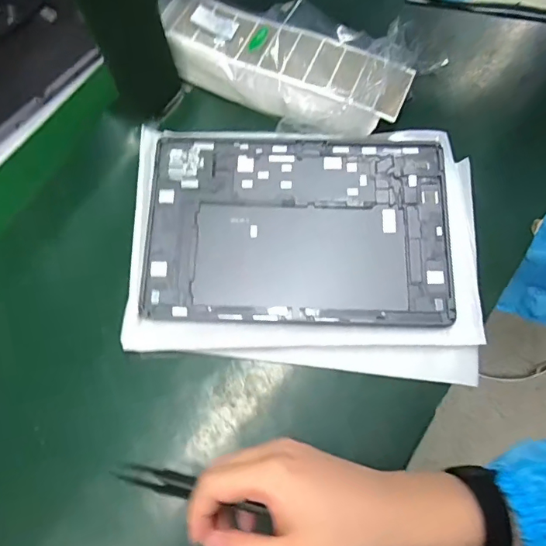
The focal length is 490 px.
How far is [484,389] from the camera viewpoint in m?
1.05

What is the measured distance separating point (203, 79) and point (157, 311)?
22.8cm

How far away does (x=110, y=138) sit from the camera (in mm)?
460

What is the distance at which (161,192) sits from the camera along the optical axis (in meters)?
0.43

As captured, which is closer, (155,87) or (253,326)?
(253,326)

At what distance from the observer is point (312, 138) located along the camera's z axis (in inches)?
17.54

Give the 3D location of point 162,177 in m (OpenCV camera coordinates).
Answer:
(-0.098, -0.085, 0.433)

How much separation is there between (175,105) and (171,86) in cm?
1.9

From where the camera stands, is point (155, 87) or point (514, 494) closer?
point (514, 494)

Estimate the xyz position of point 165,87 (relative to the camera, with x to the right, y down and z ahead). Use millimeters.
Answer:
(-101, -174, 455)

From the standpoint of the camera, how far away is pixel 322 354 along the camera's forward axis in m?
0.39

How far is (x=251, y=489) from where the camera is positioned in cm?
27.9

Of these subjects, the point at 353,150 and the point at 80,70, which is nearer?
the point at 353,150

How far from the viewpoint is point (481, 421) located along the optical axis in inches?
41.56

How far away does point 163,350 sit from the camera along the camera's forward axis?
1.289 feet

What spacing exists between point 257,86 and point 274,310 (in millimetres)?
205

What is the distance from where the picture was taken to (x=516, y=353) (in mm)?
1182

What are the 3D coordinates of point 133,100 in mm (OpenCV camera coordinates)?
(-131, -162, 456)

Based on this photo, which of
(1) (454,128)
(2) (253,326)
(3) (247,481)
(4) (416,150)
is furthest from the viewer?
(1) (454,128)

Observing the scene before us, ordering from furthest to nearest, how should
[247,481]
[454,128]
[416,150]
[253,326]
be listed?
[454,128], [416,150], [253,326], [247,481]

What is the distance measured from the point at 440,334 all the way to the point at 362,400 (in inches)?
3.22

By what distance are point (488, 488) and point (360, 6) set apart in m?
0.54

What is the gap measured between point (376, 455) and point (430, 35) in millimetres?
419
